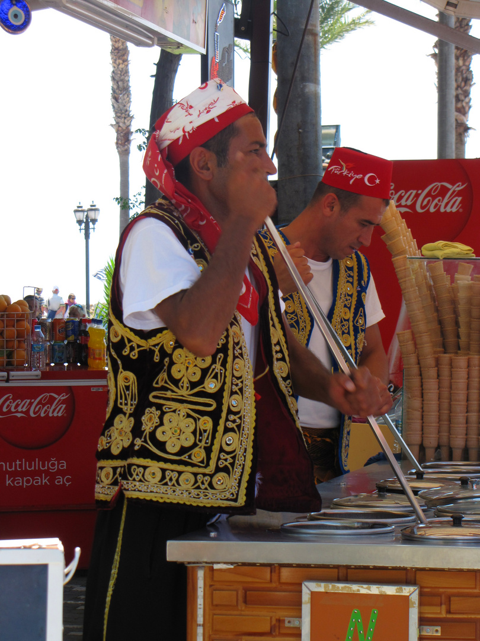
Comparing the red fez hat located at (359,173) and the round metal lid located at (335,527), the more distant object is the red fez hat.
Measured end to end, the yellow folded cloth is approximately 0.16m.
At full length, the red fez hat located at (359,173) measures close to 0.19m.
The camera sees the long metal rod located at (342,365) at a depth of 2.49m.
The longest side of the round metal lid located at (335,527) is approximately 0.23m.
